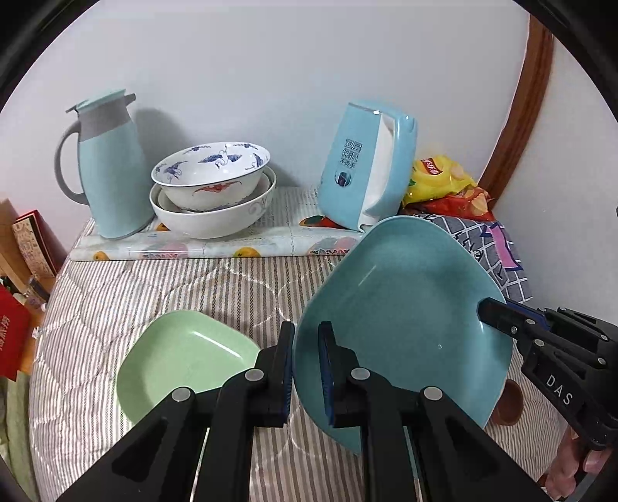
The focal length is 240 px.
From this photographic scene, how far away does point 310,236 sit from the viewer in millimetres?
335

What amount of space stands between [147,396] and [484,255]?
1.785 ft

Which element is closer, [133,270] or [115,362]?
[115,362]

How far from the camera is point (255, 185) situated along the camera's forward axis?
0.325 meters

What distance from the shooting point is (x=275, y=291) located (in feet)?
0.994

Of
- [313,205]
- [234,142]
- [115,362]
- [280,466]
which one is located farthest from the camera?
[313,205]

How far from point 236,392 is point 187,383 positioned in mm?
198

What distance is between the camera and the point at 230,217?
279 mm

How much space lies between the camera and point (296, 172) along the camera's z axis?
452 mm

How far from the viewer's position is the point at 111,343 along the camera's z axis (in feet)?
0.705

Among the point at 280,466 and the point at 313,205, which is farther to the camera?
the point at 313,205

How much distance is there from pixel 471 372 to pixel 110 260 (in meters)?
0.464

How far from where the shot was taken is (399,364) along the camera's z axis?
13.2 cm

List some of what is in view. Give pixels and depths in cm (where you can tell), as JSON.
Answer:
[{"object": "light blue thermos jug", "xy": [104, 170]}, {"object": "light blue electric kettle", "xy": [367, 170], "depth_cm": 30.5}, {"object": "large teal square plate", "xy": [398, 309], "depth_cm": 14.4}, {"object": "light green square plate", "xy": [185, 359], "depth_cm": 22.8}]

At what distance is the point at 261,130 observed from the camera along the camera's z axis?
375 mm

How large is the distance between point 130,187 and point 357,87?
42.2 centimetres

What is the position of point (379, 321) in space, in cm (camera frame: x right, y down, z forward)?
(4.6, 3.3, 13.9)

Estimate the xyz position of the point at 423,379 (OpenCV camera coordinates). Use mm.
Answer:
(78, 73, 130)
